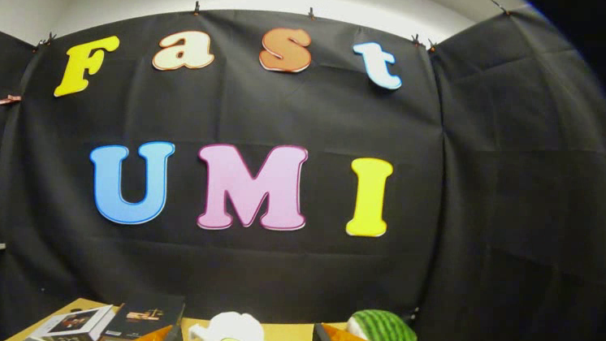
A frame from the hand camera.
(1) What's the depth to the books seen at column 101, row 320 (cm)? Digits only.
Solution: 39.4
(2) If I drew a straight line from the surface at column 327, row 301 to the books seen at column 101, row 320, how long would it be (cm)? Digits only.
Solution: 77.7
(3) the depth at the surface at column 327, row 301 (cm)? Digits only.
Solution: 88.3
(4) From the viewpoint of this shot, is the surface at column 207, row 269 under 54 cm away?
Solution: no
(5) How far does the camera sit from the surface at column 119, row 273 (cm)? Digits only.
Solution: 72.5
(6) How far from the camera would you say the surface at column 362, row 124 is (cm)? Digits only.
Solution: 101.4
